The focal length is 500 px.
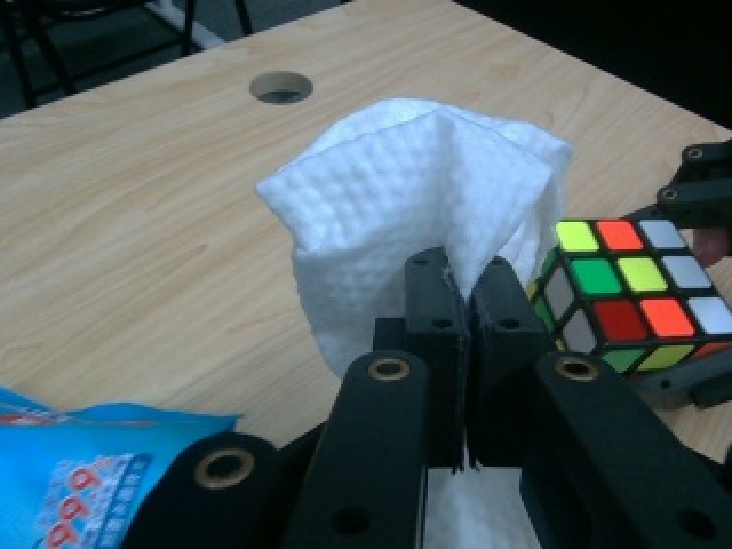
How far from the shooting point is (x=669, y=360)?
0.16 meters

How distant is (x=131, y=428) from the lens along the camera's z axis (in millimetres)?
166

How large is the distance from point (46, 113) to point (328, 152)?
0.35 metres

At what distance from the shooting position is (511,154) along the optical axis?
0.10 m

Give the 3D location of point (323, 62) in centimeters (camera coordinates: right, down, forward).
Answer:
(-3.5, -18.2, 43.0)

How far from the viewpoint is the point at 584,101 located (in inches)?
16.21

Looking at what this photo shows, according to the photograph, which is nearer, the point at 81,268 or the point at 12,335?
the point at 12,335

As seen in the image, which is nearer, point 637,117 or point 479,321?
point 479,321

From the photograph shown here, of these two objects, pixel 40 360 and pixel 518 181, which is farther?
pixel 40 360

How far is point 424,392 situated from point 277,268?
225mm

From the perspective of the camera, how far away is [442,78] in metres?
0.42

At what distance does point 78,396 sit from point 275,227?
0.434 feet

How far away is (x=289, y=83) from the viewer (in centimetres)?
42.2

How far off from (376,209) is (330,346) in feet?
0.15

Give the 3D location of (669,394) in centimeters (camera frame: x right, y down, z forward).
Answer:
(10.2, 4.0, 15.8)

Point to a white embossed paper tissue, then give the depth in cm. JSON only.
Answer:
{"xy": [403, 216], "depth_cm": 10.3}

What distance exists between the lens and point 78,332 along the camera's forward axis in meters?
0.25

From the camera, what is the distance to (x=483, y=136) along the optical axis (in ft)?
0.32
